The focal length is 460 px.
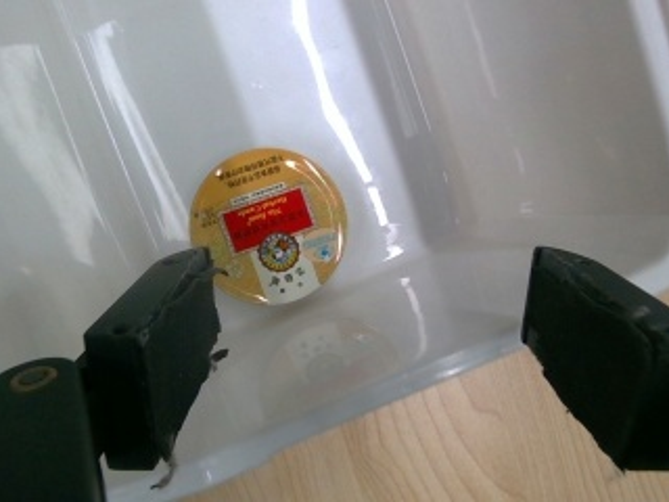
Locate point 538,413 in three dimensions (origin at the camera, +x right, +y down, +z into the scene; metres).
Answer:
(0.111, 0.089, 0.248)

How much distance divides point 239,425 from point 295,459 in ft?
0.439

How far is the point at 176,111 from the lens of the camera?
0.217 meters

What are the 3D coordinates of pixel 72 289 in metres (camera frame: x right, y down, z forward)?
(-0.124, 0.018, 0.213)

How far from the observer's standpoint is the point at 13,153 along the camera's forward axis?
20.7 centimetres

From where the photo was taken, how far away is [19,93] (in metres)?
0.207

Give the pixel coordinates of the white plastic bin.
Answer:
(540, 126)

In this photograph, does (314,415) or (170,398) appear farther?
(314,415)

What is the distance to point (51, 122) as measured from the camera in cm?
20.9

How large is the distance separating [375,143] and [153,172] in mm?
109

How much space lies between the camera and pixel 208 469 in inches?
4.08

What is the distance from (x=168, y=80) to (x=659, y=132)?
198 mm

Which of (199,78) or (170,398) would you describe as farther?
(199,78)

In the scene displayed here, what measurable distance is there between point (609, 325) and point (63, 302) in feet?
0.726

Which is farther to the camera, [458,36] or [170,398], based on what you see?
[458,36]

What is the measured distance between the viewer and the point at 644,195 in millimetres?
127

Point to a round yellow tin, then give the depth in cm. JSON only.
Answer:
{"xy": [266, 224], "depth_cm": 19.9}

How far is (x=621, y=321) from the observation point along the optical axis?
0.071 metres

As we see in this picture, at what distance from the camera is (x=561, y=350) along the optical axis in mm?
87
